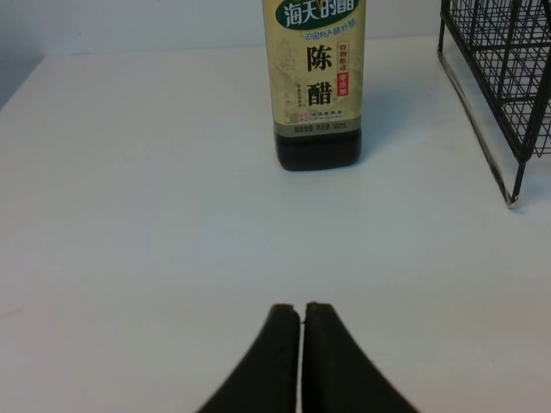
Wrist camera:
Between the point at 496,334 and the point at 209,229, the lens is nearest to the point at 496,334.
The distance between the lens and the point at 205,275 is 32.1 cm.
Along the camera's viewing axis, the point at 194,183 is 39.3 cm out.
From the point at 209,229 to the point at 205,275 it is 4.2 cm.
